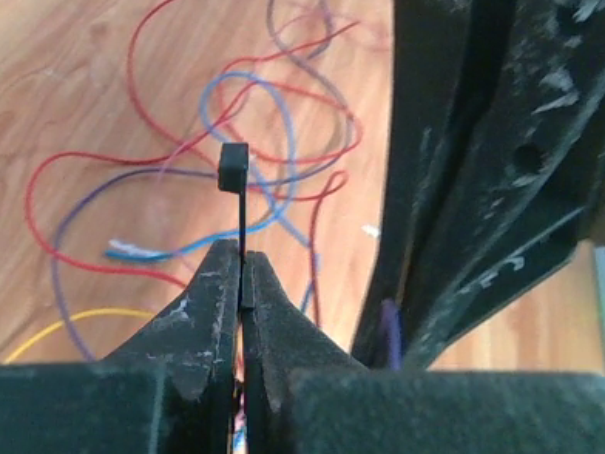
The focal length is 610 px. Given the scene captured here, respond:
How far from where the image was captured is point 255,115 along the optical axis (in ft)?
1.15

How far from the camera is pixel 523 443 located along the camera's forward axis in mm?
33

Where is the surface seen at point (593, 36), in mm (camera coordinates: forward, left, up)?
(117, -55, 36)

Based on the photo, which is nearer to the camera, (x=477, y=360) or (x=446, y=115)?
(x=446, y=115)

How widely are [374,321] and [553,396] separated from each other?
0.13 meters

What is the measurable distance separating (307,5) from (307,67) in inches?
2.64

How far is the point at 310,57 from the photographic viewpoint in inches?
15.94

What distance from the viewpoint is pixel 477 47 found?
138 millimetres

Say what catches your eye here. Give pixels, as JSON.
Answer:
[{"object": "wires", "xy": [278, 139]}, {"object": "zip tie", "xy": [235, 169]}]

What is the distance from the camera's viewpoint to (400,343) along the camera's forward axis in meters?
0.16

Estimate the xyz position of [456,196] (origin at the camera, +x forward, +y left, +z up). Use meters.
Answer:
(0.151, -0.037, 0.008)

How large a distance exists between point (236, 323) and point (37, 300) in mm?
168

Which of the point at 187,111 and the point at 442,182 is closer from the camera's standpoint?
the point at 442,182

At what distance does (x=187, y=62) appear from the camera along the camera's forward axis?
0.34 meters

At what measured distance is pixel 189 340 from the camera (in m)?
0.09

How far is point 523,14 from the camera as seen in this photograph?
0.12 meters

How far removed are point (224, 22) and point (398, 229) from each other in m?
0.27

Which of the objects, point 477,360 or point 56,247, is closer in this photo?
point 56,247
